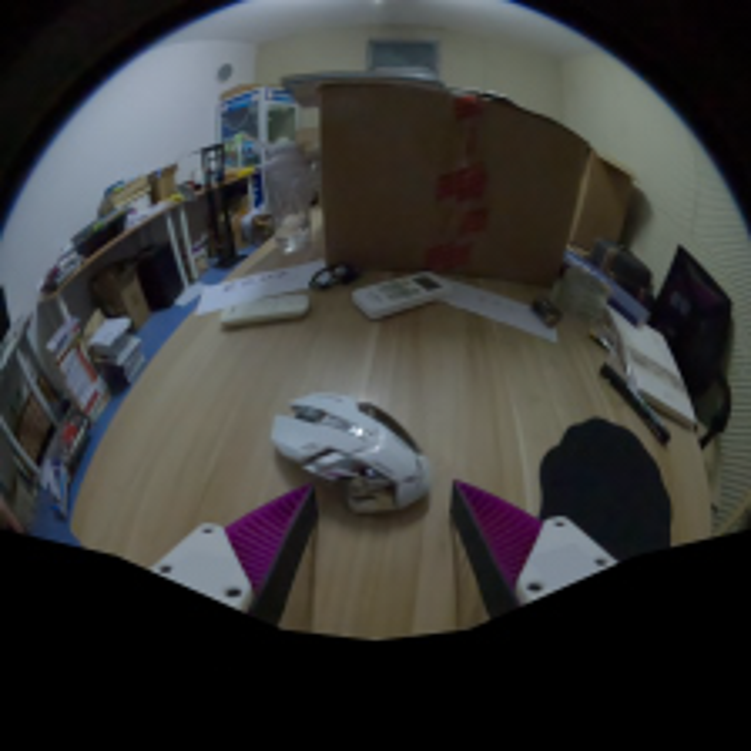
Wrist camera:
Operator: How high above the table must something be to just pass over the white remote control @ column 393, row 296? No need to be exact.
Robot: Its top is 2 cm up.
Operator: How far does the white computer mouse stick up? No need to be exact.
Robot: It stands 4 cm high.
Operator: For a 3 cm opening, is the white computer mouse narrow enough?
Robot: no
